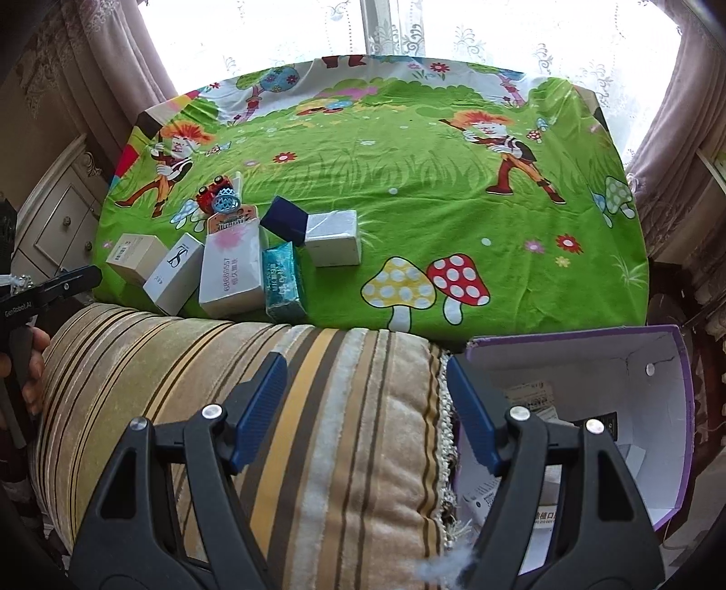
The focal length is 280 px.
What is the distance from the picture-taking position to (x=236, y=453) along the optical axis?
0.061m

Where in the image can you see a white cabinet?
[64, 213]

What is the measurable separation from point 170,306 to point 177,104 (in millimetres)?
522

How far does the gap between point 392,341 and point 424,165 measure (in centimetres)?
24.3

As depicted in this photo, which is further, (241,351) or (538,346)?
(538,346)

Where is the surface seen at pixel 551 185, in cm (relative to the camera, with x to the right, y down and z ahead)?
(25.1, -13.2, 30.6)

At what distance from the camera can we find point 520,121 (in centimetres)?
40.4

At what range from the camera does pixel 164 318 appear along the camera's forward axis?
223 mm

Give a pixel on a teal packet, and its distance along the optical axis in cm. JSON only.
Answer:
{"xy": [282, 282], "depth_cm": 22.9}

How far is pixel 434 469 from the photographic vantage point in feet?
0.430

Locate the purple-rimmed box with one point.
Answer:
(685, 409)

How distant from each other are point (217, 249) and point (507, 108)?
560 millimetres

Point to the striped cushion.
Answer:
(282, 409)

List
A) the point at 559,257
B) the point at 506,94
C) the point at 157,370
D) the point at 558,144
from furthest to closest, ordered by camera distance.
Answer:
the point at 506,94 > the point at 558,144 > the point at 559,257 > the point at 157,370

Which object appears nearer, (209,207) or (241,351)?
(241,351)

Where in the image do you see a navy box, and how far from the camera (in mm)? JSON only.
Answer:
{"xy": [286, 220], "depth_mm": 262}

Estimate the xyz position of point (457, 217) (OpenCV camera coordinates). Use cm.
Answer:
(9.6, -6.9, 28.1)

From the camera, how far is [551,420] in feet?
0.717

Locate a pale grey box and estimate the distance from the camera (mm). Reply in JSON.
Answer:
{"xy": [334, 238], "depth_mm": 234}

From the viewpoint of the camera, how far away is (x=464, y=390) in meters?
0.089

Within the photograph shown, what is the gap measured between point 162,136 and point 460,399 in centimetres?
64.8

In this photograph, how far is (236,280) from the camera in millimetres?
229

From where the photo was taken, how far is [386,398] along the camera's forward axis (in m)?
0.151
